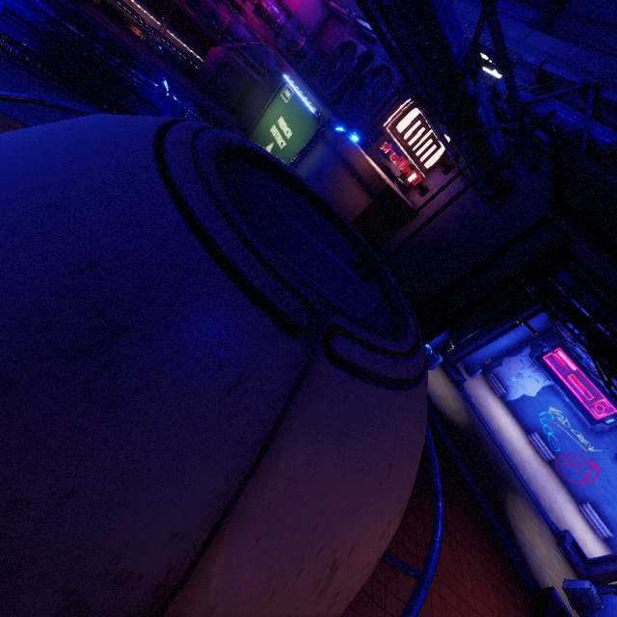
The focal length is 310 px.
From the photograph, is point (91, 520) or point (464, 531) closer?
point (91, 520)

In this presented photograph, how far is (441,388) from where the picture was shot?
19.4 m

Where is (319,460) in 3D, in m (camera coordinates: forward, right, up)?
(2.24, 0.08, -1.10)

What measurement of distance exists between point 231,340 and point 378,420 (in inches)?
57.7

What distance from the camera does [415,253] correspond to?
16.6m

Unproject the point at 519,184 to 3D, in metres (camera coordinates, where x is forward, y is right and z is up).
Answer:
(13.88, 9.48, 5.57)

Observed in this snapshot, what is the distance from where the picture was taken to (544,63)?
12.3m

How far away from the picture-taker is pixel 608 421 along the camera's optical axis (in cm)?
2436

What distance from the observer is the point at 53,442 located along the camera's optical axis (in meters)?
1.69

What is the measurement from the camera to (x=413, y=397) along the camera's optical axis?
317cm

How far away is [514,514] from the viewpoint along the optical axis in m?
15.3

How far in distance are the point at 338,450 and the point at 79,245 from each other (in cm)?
229

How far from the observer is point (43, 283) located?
1.85m

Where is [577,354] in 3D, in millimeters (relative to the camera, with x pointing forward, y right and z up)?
(26047, 22750, -3866)

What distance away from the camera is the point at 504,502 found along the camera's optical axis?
50.4ft

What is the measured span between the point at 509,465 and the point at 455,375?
6082 millimetres

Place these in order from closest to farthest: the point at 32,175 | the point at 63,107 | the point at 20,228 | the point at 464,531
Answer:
the point at 20,228, the point at 32,175, the point at 63,107, the point at 464,531

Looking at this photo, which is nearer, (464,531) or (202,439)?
(202,439)

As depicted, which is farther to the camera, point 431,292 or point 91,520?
point 431,292

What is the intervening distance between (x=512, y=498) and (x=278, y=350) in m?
20.4

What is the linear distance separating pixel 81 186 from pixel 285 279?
1595mm

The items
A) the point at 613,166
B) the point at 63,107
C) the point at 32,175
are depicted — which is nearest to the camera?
the point at 32,175

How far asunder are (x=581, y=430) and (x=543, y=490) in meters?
8.97
